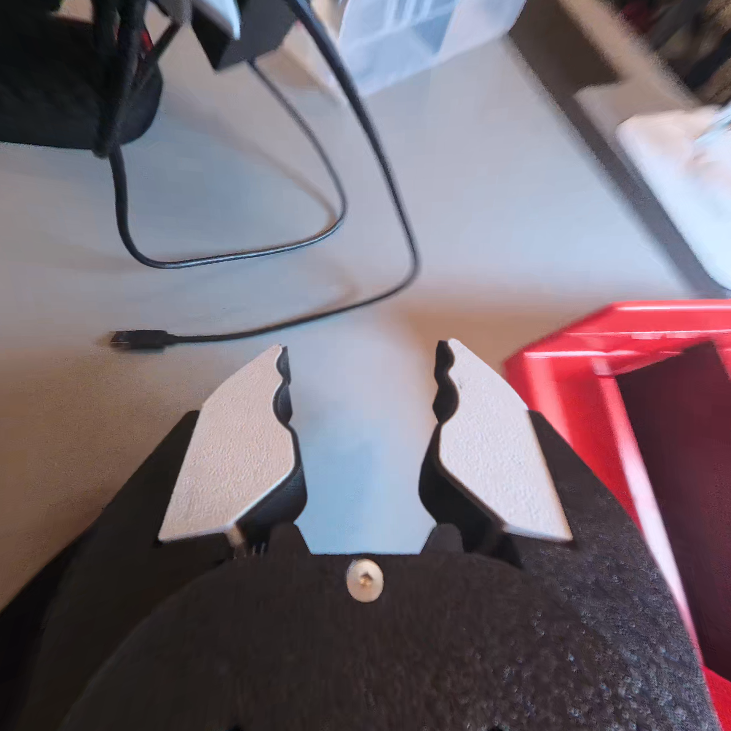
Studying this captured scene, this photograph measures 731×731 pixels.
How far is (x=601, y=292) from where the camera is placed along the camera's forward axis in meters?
0.276

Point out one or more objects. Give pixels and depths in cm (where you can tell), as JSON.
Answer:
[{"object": "loose black cable plug", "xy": [138, 339]}, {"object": "table", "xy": [514, 237], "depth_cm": 28.3}, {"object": "clear plastic box", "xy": [415, 31]}]

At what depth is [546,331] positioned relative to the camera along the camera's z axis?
0.842ft

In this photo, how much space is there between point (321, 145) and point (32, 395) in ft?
0.965

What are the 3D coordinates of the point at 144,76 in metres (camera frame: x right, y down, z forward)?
(-0.129, -0.169, 0.179)

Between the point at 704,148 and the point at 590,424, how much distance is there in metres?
0.383

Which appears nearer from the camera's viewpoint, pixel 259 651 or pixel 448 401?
pixel 259 651

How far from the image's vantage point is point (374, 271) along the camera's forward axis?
252 millimetres

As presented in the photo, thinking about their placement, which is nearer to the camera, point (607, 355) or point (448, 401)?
point (448, 401)

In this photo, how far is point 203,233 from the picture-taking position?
0.242m

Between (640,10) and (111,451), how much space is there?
2376mm

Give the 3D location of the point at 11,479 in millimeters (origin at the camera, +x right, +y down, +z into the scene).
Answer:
(-206, 66, 178)

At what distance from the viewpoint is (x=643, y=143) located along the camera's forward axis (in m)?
0.341

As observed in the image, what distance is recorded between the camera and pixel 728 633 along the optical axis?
17.6 cm

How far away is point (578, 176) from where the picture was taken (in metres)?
0.319

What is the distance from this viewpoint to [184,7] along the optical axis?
0.453ft

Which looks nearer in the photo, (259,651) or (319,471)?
(259,651)

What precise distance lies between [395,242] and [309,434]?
6.86 inches
